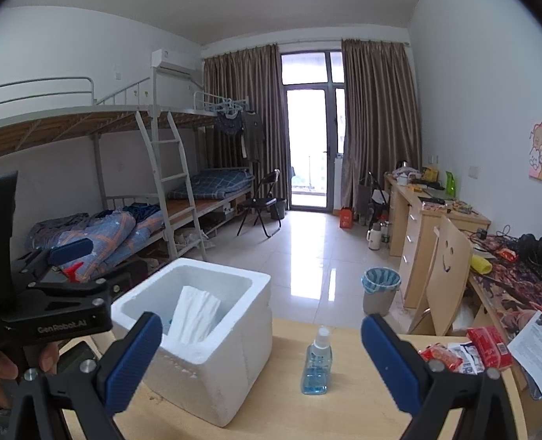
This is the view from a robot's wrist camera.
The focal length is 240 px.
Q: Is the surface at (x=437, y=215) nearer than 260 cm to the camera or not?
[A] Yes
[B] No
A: A
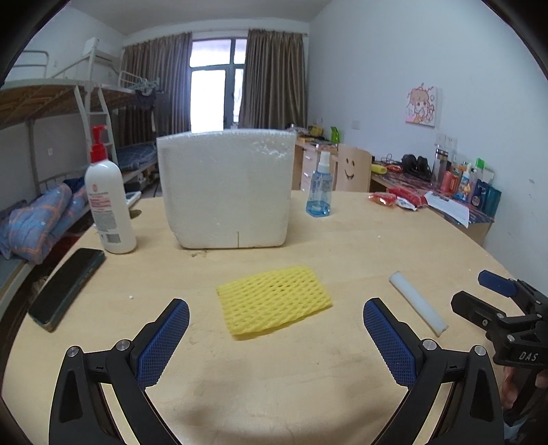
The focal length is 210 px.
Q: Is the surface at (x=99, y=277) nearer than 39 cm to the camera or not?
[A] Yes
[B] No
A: A
